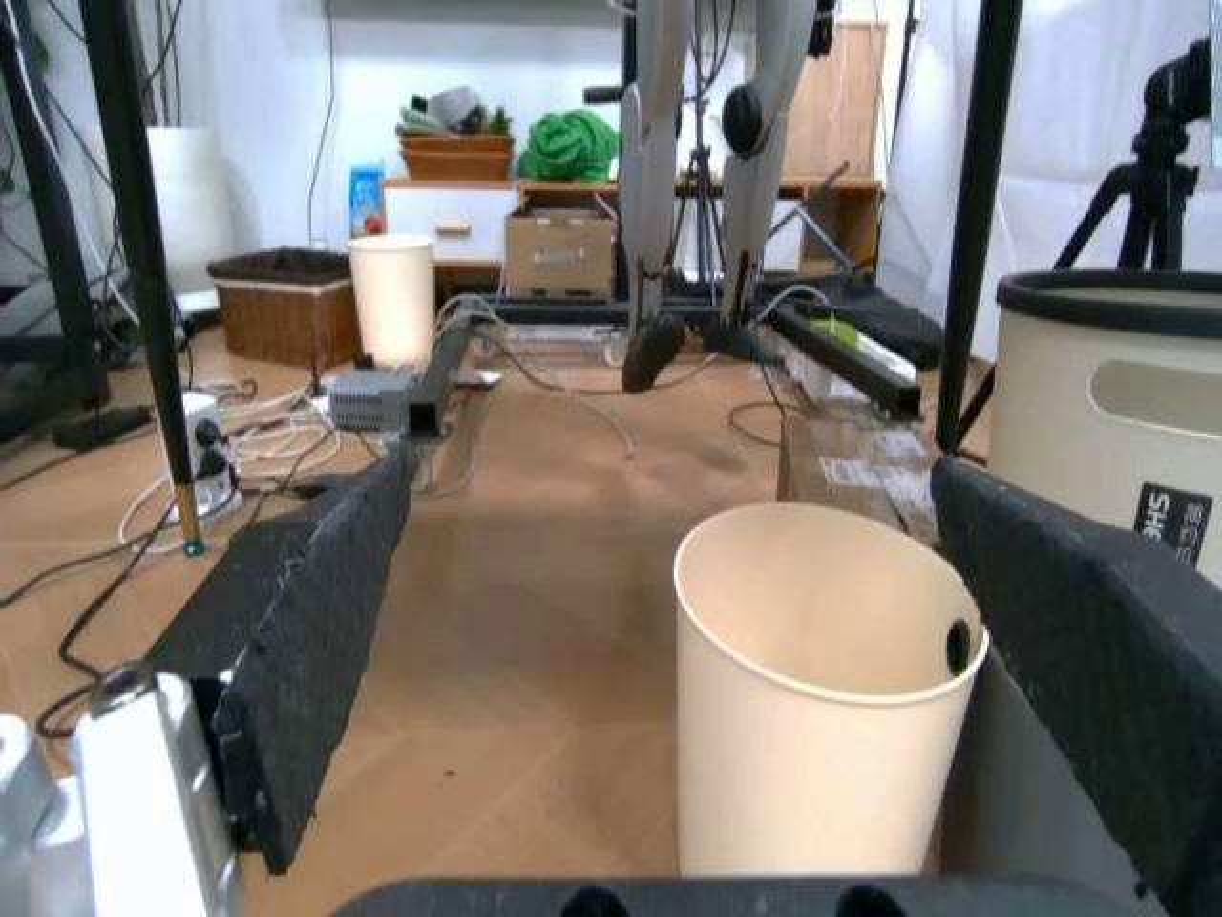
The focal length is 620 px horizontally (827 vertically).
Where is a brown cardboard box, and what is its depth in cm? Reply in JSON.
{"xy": [558, 247], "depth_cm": 204.1}
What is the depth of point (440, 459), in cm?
134.0
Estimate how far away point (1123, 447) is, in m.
0.335
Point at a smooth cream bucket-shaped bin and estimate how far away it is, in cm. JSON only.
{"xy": [833, 640], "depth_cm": 56.9}
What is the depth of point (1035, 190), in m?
1.581
